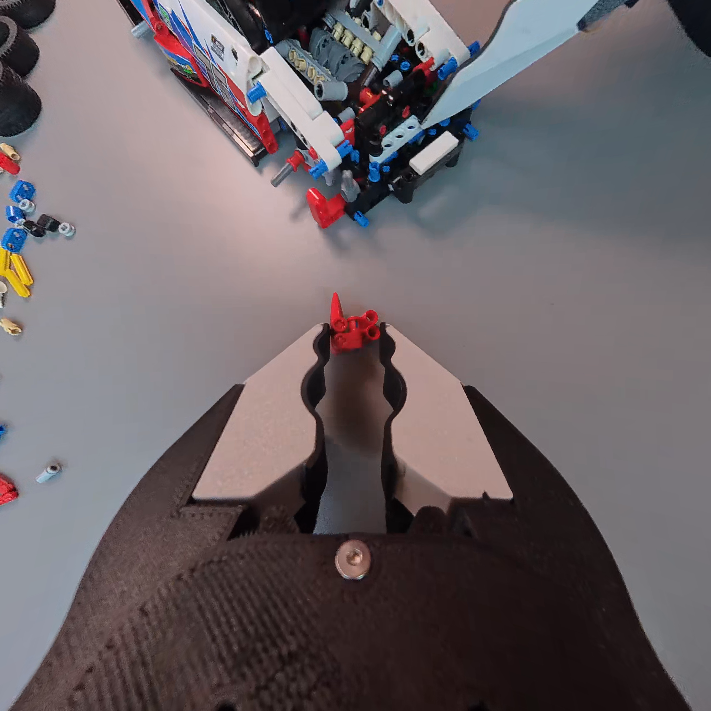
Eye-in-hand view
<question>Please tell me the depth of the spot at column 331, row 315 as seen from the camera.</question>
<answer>147 mm.</answer>
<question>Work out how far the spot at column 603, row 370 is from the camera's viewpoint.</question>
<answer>142 mm.</answer>
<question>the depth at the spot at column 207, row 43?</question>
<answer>153 mm.</answer>
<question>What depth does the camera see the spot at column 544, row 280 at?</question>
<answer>154 mm.</answer>
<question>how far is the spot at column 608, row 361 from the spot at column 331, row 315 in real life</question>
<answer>135 mm.</answer>
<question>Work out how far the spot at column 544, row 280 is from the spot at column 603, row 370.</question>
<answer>51 mm.</answer>
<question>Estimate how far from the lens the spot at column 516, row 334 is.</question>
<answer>150 mm.</answer>
